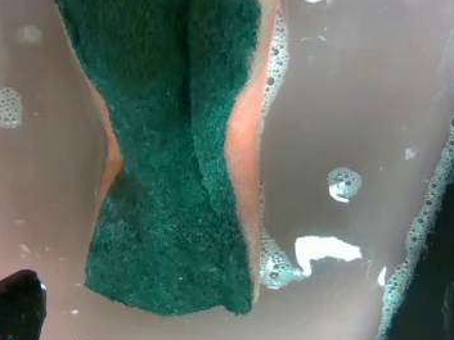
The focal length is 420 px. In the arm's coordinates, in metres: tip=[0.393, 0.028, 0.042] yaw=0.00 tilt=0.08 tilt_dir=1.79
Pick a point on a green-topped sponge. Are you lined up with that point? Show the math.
Green-topped sponge: pixel (172, 132)
Spot straight below the gripper: (242, 256)
Gap right in the picture ≈ -0.016 m
Gap up in the picture ≈ 0.034 m
Picture right, in the arm's axes = (cos(yaw), sin(yaw)) = (cos(0.00), sin(0.00)) = (1.000, 0.000)
Picture up, in the arm's axes = (-sin(yaw), cos(yaw)) = (0.000, 1.000)
Move = gap right × picture right + gap up × picture up = -0.016 × (1.000, 0.000) + 0.034 × (0.000, 1.000) = (-0.016, 0.034) m
Target = tip + move = (0.393, 0.028) + (-0.016, 0.034) = (0.377, 0.062) m
Distance to move = √((-0.016)² + 0.034²) = 0.038 m
Lined up (within 0.02 m)? 0.038 ≥ 0.02, so no
